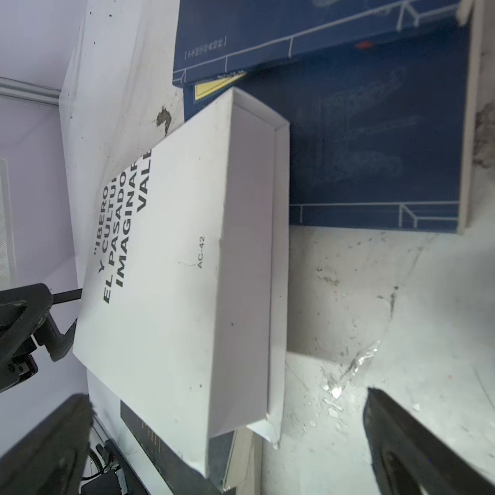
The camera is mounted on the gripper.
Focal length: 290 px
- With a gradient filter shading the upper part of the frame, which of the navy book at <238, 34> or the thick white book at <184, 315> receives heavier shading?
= the navy book
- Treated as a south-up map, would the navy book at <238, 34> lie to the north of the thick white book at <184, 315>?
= no
